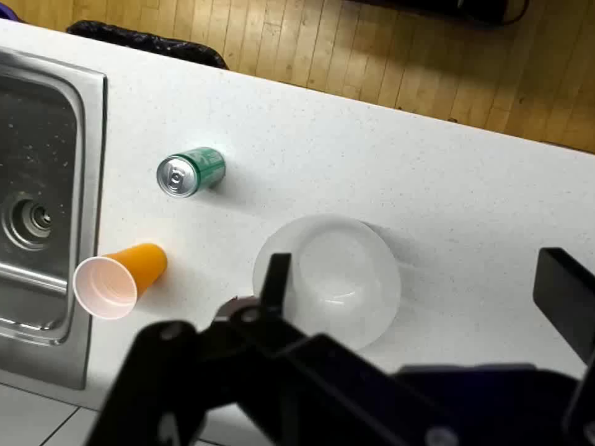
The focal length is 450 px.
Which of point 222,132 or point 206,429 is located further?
point 206,429

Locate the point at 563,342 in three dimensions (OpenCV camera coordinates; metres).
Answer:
(0.393, 0.177, 0.646)

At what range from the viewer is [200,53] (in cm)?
104.0

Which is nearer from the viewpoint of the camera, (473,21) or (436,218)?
(436,218)

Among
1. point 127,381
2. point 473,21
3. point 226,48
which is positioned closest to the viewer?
point 127,381

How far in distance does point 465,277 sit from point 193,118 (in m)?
0.460

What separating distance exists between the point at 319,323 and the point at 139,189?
1.133 ft

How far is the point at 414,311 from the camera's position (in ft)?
2.233

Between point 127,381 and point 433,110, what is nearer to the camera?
point 127,381

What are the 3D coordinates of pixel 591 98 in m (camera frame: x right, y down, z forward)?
(0.915, -0.387, 1.359)

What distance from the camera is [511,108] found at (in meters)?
1.405

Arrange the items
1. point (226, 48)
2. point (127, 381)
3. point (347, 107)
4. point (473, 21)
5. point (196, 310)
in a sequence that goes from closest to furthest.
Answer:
point (127, 381)
point (347, 107)
point (196, 310)
point (473, 21)
point (226, 48)

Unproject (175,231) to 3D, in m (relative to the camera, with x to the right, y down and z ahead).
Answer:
(-0.189, 0.013, 0.722)

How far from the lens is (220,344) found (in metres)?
0.115

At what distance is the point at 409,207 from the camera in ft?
2.112

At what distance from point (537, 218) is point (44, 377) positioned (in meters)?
0.845

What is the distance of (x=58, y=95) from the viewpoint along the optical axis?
0.758 m

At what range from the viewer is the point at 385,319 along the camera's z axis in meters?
0.660

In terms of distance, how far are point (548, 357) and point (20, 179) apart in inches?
37.38

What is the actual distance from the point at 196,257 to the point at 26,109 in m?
0.402

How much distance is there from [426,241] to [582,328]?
0.535m

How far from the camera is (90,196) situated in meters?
0.724

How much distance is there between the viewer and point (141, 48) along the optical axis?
41.85 inches
